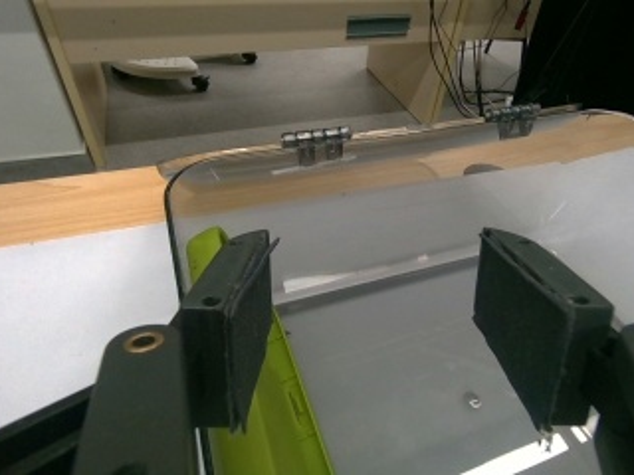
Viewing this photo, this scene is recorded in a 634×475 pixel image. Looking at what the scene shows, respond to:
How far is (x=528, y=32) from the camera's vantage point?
1.46 m

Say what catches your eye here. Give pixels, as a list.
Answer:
- lime-green phone case [276,416]

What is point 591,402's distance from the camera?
0.232 feet

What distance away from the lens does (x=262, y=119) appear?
64.41 inches

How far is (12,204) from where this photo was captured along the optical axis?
31.8cm

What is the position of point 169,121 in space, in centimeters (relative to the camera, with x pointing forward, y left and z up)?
(159.9, 54.1, 42.7)

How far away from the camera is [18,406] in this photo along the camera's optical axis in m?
0.19

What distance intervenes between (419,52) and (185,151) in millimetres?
918

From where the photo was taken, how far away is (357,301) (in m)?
0.24

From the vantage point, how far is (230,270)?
84 mm

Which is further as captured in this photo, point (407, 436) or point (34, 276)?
point (34, 276)

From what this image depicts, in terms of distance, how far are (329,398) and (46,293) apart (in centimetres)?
16.4

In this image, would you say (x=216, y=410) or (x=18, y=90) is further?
(x=18, y=90)

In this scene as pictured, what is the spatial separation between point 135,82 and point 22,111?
0.71 metres

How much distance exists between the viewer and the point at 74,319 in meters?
0.23

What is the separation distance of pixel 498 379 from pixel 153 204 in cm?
25.4

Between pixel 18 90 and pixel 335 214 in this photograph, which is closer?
pixel 335 214

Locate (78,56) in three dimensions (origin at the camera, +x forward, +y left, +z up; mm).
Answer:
(1145, 626, 477)
